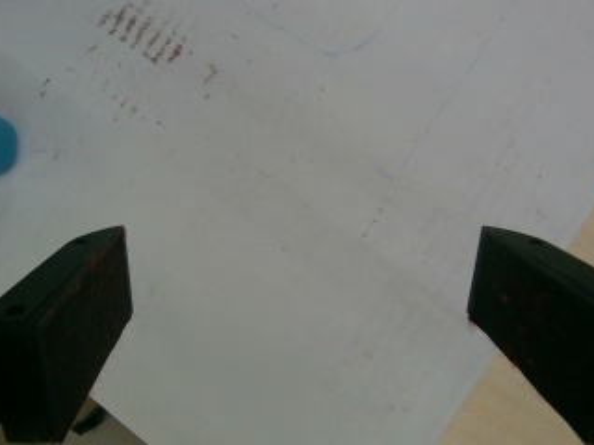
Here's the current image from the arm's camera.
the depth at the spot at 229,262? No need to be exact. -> 0.35 meters
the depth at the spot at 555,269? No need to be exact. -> 0.08 meters
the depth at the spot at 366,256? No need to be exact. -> 0.35 meters
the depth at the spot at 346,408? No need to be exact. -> 0.34 meters
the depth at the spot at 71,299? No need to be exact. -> 0.07 meters
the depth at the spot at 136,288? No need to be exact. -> 0.34 meters
